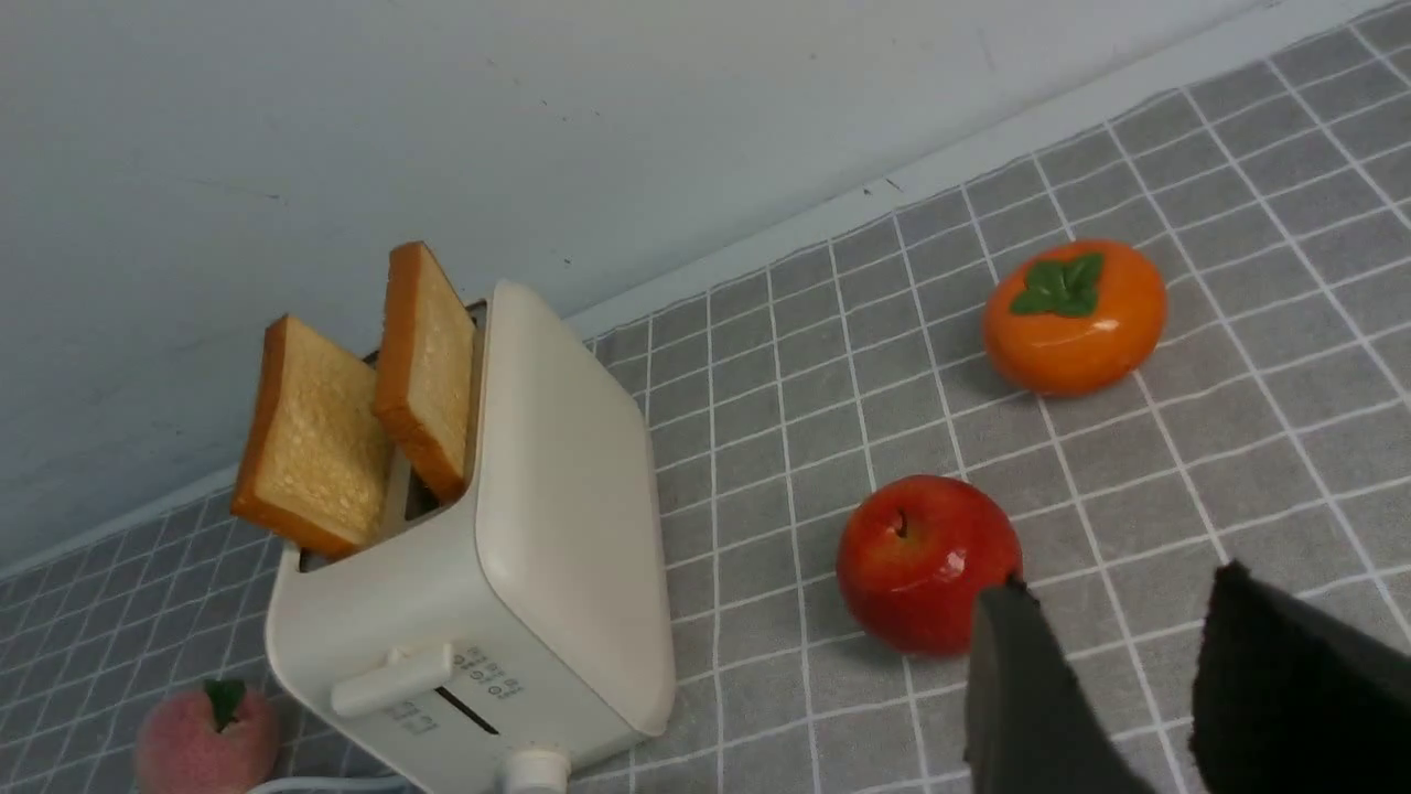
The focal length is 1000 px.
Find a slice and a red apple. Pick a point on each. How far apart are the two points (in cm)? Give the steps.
Slice: at (311, 481), depth ≈ 43.9 cm
Red apple: at (928, 549), depth ≈ 41.4 cm
Gap across the image ≈ 26.6 cm
Depth gap = 43.9 - 41.4 = 2.5 cm
Total distance = √(gap across the image² + depth gap²) = √(26.6² + 2.5²) = 26.7 cm
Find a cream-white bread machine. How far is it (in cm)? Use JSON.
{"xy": [467, 643], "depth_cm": 40.8}
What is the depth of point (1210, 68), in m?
0.628
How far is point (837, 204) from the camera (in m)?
0.720
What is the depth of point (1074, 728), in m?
0.087
